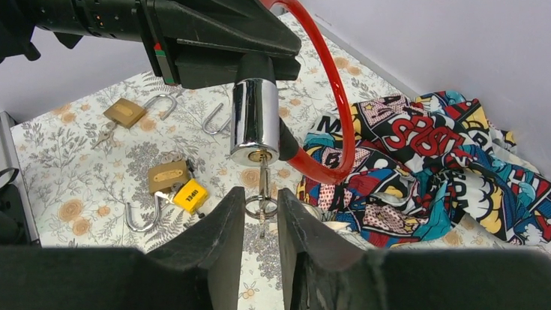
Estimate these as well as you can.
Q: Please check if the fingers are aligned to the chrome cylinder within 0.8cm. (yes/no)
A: No
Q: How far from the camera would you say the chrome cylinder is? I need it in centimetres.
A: 16.4cm
